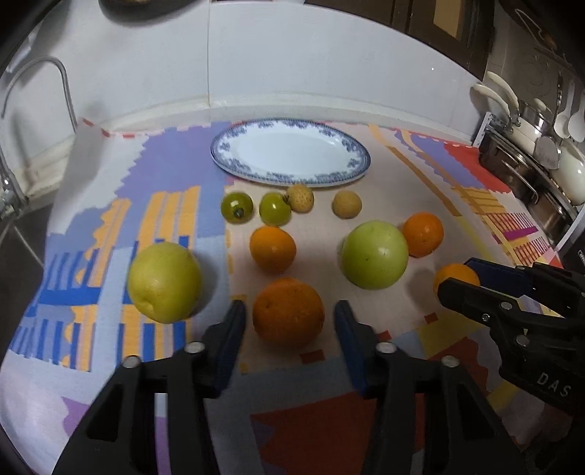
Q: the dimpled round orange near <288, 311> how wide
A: Roughly 1.5 inches.
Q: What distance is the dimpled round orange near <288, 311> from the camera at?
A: That's 4.2 inches.
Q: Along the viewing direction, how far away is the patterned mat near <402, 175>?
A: I'd estimate 11.4 inches.
